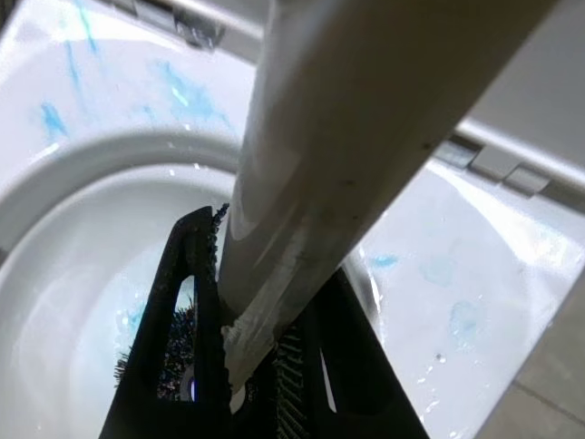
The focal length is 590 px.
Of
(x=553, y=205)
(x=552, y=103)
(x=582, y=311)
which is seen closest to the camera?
(x=552, y=103)

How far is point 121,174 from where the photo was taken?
42.4cm

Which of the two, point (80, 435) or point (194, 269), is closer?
point (194, 269)

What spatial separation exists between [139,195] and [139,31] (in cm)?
12.5

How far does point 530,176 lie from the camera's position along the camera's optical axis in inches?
13.61

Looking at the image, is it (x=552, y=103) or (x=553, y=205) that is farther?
(x=553, y=205)

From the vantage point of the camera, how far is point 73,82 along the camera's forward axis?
380 millimetres

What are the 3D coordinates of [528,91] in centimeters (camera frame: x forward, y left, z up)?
(29.3, -10.5, 5.8)

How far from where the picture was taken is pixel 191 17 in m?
0.360

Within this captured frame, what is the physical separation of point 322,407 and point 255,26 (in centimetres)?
28.8

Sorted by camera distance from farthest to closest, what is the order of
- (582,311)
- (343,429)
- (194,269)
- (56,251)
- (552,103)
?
1. (582,311)
2. (56,251)
3. (552,103)
4. (194,269)
5. (343,429)

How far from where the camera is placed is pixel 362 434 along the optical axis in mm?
80

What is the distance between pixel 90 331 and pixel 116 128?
198 mm

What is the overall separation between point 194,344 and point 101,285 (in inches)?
16.51

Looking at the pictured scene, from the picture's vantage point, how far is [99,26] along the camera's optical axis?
0.387 metres

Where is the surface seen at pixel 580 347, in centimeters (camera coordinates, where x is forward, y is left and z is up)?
(77.7, -34.7, -16.0)

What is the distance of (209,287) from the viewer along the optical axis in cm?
9.9

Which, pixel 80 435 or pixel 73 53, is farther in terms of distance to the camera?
pixel 80 435

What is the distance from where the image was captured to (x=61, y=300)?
46.3 centimetres

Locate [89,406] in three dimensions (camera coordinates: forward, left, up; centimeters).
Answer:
(47.2, 17.4, -16.1)

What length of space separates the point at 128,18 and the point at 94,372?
0.289 m

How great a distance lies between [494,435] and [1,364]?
0.593 m

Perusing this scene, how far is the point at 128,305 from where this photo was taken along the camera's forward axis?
0.493 meters
